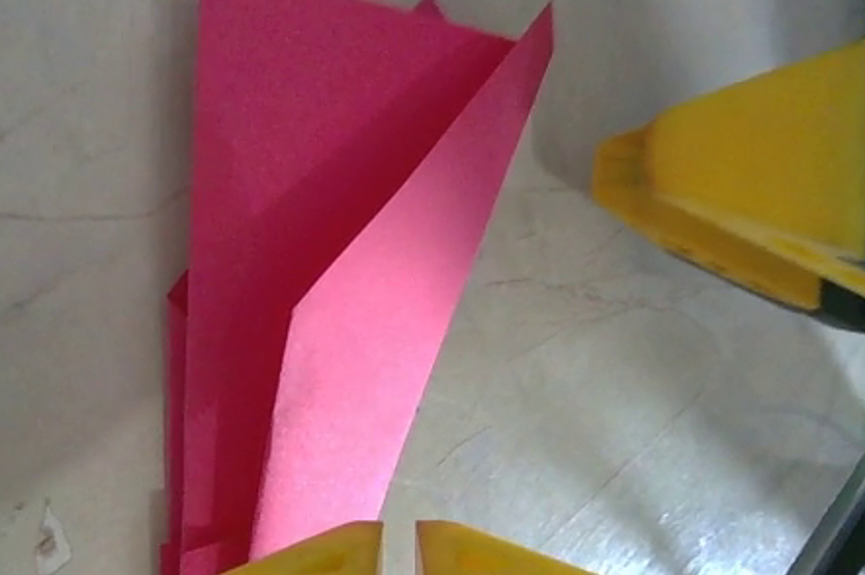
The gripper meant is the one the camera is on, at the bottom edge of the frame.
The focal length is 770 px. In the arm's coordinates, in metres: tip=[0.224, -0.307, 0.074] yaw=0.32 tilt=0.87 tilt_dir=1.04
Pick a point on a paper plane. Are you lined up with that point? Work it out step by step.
Paper plane: at (349, 309)
Where the gripper would land if it went straight down: (207, 499)
Error right in the picture ≈ 0.021 m
Error up in the picture ≈ 0.032 m
Picture right, in the arm's axes = (cos(yaw), sin(yaw)) = (cos(0.32), sin(0.32)) = (0.949, 0.315)
Picture up, in the arm's axes = (-sin(yaw), cos(yaw)) = (-0.315, 0.949)
Move = error right · picture right + error up · picture up = 0.021 · (0.949, 0.315) + 0.032 · (-0.315, 0.949) = (0.010, 0.037) m
Goal = tip + move = (0.224, -0.307) + (0.010, 0.037) = (0.234, -0.270) m
Distance to move = √(0.010² + 0.037²) = 0.038 m
Lined up (within 0.02 m)? 0.038 ≥ 0.02, so no
